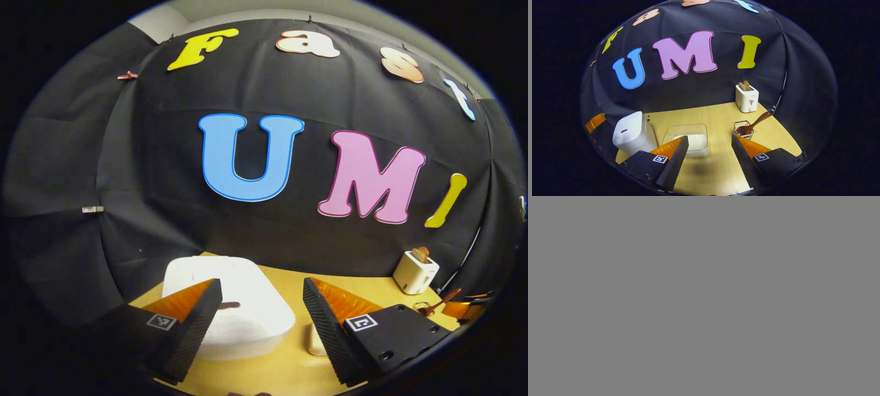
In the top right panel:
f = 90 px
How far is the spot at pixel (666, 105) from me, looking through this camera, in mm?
656 mm.
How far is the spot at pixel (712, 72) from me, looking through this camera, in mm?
532 mm.
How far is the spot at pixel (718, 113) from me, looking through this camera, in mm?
620 mm.
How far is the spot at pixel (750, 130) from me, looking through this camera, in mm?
298 mm.
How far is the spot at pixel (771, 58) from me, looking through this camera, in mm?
466 mm.
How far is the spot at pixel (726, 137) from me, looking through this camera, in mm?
404 mm.
